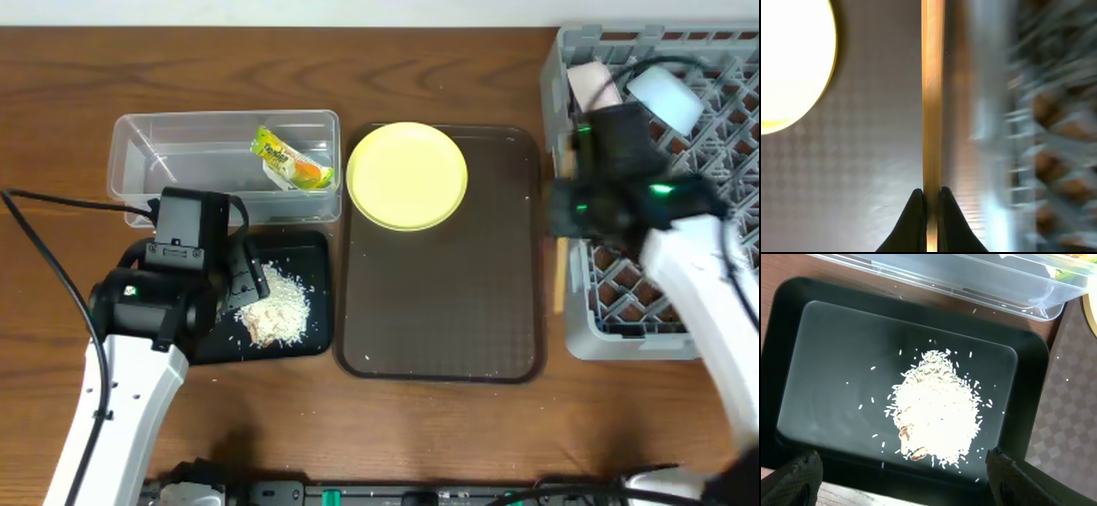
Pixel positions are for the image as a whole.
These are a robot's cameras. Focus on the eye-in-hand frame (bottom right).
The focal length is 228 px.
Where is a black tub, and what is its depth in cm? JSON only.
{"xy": [782, 381], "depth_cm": 24.7}
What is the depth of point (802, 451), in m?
0.253
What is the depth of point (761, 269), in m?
0.255
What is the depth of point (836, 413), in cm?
25.4
